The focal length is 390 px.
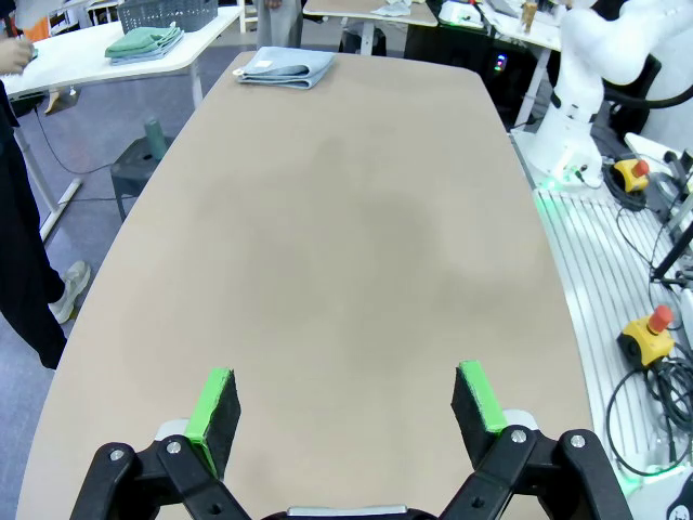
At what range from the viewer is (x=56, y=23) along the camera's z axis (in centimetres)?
244.1

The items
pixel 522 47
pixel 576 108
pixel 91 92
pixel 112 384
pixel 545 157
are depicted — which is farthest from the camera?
pixel 91 92

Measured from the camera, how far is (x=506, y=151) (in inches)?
25.45

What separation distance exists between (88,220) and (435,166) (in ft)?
5.84

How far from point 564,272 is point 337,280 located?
473mm

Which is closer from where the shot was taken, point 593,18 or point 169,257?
point 169,257

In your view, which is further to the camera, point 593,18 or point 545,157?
point 545,157

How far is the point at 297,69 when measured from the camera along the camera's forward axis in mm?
748

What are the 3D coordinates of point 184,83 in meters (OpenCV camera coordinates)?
(-1.199, -1.356, 2.543)

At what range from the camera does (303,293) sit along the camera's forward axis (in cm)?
43.7

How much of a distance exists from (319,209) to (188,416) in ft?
1.01

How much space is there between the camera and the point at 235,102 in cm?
69.3

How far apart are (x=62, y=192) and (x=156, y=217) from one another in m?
1.87

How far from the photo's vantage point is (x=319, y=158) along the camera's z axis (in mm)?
588

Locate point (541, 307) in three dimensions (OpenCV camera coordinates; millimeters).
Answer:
(241, 50, 442)

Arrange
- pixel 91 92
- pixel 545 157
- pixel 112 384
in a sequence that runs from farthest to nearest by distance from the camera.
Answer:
pixel 91 92
pixel 545 157
pixel 112 384

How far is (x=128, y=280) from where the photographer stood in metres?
0.43

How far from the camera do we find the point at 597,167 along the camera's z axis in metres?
0.80

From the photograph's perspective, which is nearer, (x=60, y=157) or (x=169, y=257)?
(x=169, y=257)

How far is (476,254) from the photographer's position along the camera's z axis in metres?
0.49

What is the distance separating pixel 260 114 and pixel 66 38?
4.184ft

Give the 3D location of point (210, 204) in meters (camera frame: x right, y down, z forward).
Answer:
(-0.186, -0.085, 0.515)

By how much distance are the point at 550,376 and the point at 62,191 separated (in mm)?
2359
